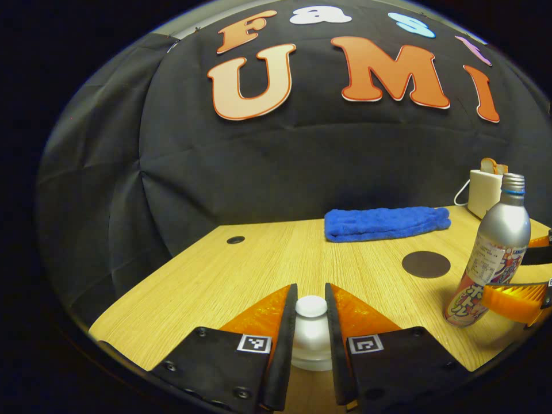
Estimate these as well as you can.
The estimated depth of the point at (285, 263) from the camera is 14.7 inches.
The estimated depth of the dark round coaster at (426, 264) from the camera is 9.2 inches.
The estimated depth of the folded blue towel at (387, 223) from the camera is 16.0 inches.
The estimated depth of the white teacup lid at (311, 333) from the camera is 3.4 inches.
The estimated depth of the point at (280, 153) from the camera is 21.7 inches.
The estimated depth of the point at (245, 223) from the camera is 27.2 inches.
